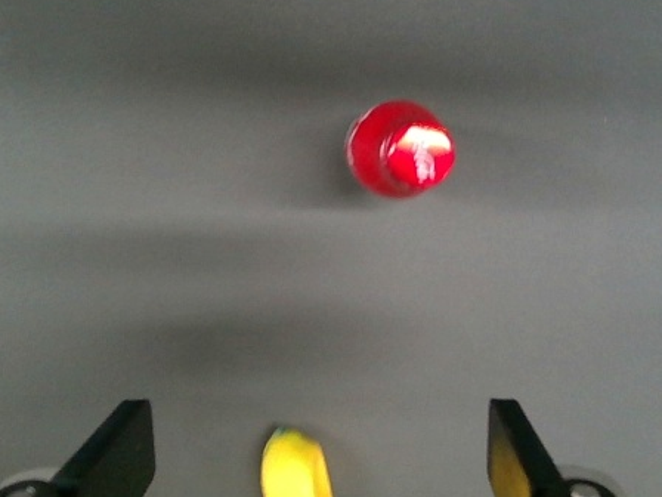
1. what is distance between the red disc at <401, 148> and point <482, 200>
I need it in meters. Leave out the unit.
0.20
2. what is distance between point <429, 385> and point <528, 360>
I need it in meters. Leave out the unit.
0.08
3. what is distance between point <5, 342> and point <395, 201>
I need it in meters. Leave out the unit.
0.29
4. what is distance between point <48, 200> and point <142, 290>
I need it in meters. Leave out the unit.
0.09
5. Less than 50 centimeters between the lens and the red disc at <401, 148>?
Yes.
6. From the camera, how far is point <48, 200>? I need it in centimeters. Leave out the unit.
39
